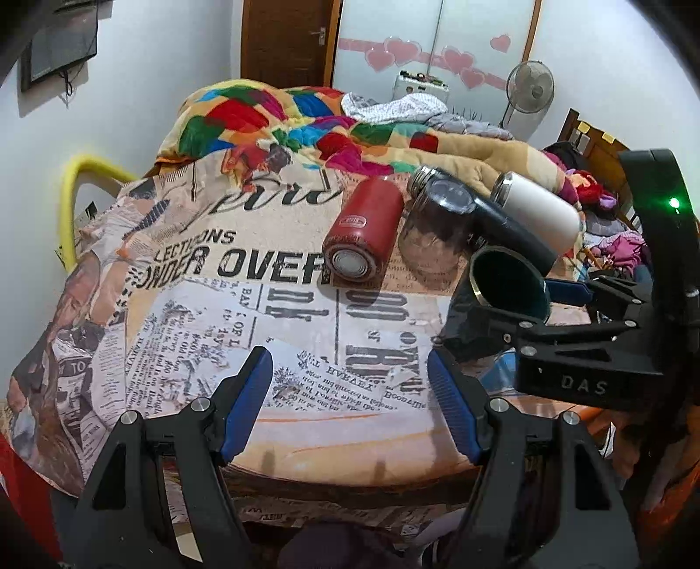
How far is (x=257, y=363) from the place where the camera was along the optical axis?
0.102 metres

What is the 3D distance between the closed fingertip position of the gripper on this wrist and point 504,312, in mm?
89

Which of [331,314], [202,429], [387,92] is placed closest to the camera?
[202,429]

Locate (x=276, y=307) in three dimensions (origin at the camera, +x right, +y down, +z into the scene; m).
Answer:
(-0.067, 0.023, 0.238)

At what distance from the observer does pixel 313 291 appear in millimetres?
252

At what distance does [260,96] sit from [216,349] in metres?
0.779

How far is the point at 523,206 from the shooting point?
289mm

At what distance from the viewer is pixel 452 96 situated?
1633mm

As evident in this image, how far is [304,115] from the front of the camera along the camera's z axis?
2.579ft

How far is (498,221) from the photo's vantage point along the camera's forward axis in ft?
0.863

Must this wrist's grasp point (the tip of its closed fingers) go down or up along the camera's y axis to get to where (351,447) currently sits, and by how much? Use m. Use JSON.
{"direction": "down", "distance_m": 0.086}

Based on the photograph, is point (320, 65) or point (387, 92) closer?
point (387, 92)

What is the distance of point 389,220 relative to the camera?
24.7 cm

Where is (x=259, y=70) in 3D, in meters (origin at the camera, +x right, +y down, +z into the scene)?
(-0.884, -2.051, 1.896)

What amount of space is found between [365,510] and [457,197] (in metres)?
0.354

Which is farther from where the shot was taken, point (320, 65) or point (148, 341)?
point (320, 65)

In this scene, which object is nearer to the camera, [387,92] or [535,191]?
[535,191]

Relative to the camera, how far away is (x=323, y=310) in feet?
0.788

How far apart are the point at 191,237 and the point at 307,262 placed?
0.560 feet

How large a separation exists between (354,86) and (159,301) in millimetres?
2070

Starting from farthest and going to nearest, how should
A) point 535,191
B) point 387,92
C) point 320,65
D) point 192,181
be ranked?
point 320,65, point 387,92, point 192,181, point 535,191

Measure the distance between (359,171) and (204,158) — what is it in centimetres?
36.8

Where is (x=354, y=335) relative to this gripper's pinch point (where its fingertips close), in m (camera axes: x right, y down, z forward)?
(0.003, 0.010, 0.097)

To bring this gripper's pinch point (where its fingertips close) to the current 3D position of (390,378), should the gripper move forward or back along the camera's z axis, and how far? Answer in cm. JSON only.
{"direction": "forward", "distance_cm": 7.6}

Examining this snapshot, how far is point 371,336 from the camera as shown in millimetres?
229

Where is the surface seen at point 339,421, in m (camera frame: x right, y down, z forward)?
(-0.008, 0.104, 0.182)

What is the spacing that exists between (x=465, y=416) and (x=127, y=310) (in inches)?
14.52
